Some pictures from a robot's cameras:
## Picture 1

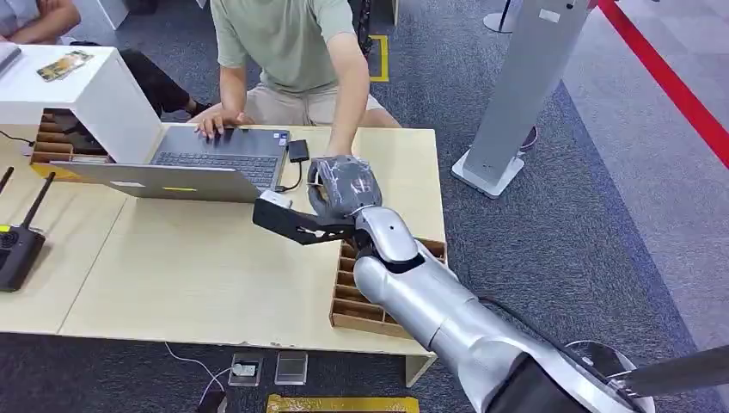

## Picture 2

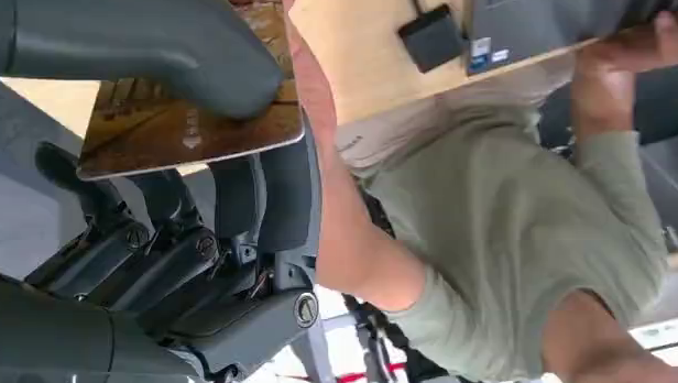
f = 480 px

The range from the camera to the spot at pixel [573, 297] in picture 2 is 64.8 cm.
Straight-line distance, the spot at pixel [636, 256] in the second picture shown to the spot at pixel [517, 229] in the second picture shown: 16.7 cm.
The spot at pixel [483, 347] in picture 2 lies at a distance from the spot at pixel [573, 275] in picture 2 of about 15.5 cm.
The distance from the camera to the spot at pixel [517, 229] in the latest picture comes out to 69.8 cm.
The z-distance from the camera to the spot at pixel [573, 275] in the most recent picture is 65.6 cm.
